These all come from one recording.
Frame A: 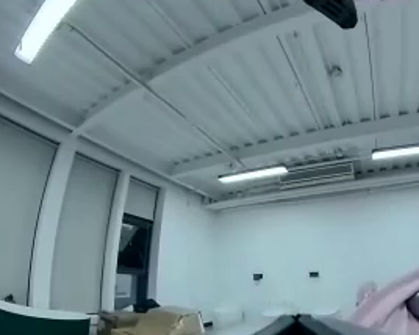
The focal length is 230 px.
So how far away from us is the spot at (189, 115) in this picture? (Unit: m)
3.00

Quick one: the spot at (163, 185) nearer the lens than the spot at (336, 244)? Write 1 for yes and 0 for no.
0

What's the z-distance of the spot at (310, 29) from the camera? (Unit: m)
1.70

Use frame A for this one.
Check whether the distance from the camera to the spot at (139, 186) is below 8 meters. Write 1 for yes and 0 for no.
1

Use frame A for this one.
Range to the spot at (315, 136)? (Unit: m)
2.87

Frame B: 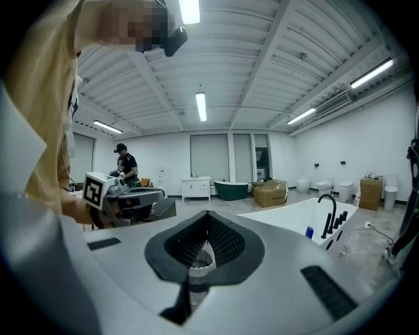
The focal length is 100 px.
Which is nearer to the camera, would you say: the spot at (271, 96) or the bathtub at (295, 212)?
bathtub at (295, 212)

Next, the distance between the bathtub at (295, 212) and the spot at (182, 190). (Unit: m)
3.12

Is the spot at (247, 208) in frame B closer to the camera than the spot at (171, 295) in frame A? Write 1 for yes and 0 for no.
1

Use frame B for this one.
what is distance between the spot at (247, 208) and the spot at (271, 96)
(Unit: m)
3.03

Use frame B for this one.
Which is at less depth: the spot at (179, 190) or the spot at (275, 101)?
spot at (275, 101)

